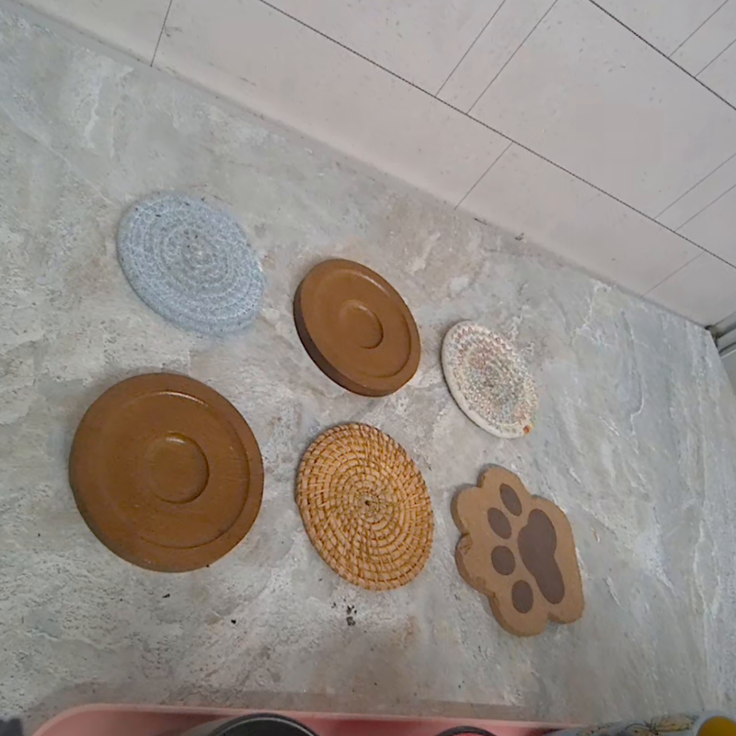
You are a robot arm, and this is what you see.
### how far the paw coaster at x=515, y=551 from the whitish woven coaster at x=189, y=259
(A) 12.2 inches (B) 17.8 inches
A

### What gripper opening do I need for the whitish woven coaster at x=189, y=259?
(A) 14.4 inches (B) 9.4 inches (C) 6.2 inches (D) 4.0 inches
D

